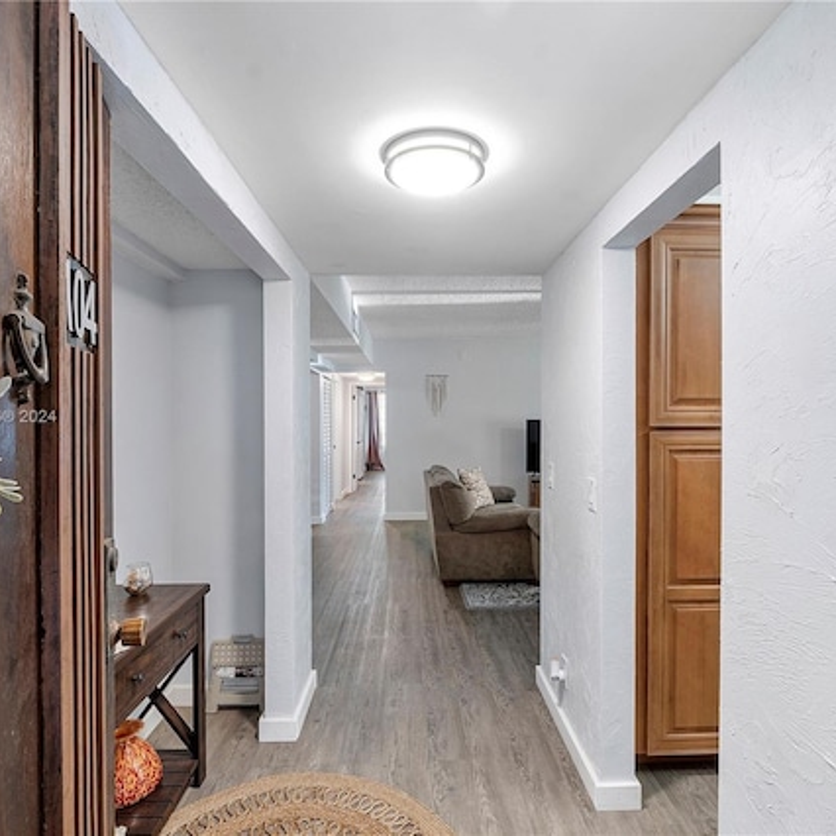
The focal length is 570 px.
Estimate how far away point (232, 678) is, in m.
2.97
